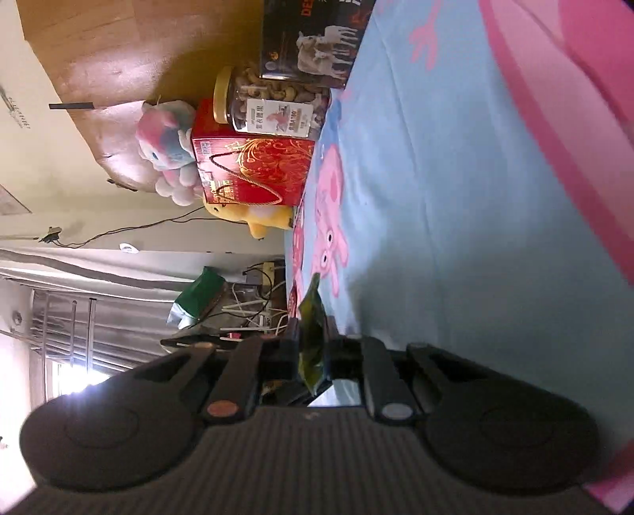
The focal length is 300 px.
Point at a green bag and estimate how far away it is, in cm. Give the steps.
Location: (201, 292)
Edge pixels: (184, 289), (209, 312)
Size in pixels = sqrt((209 - 184)^2 + (312 - 289)^2) = 34 px
Actual size ≈ 11.6 cm
Distance = focal length * actual size / size in pixels = 300 * 11.6 / 34 = 102.4 cm
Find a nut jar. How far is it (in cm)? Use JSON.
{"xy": [272, 107], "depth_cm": 35.3}
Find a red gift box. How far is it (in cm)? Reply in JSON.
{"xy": [253, 165], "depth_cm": 48.3}
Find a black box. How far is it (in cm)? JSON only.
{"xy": [317, 40], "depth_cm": 20.1}
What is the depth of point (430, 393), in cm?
6.2
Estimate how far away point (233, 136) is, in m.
0.414
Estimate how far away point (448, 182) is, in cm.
9.9
